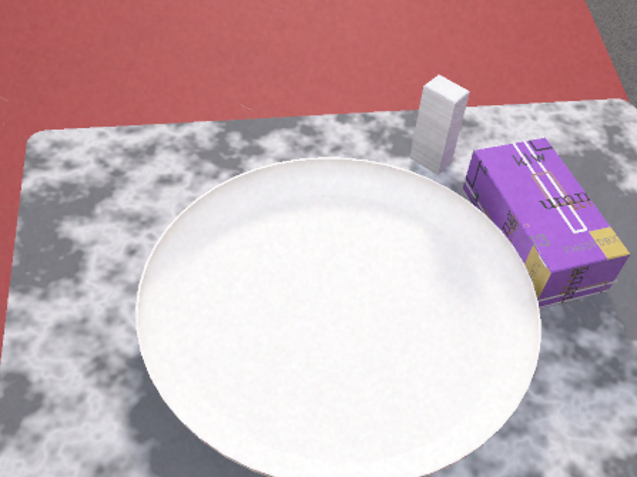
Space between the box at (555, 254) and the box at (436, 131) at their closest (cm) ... 2.2
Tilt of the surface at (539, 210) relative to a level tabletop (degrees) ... 0
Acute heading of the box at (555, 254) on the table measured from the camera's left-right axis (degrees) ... 73
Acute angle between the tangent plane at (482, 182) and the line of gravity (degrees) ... 0
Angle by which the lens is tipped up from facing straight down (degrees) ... 41
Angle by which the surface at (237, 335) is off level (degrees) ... 0
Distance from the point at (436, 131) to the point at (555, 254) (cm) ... 12.7
